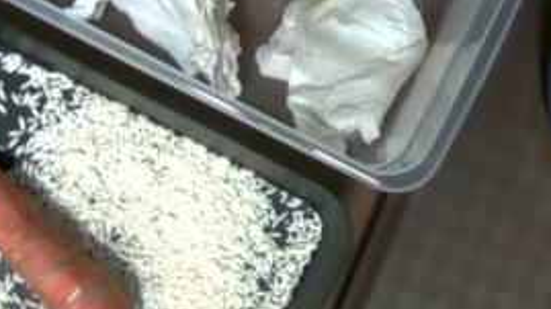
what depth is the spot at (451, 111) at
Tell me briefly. The depth of the spot at (451, 111) is 25.9 cm.
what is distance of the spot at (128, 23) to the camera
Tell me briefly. The depth of the spot at (128, 23) is 33.8 cm.
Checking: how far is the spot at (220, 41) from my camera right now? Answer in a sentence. From the viewpoint of this photo, the spot at (220, 41) is 31.3 cm away.
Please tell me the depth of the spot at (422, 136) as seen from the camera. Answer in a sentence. In camera coordinates, the spot at (422, 136) has a depth of 27.4 cm.
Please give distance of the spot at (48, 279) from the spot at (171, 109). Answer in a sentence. The actual distance between the spot at (48, 279) and the spot at (171, 109) is close to 9.4 cm.
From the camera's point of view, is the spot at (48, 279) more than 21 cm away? yep
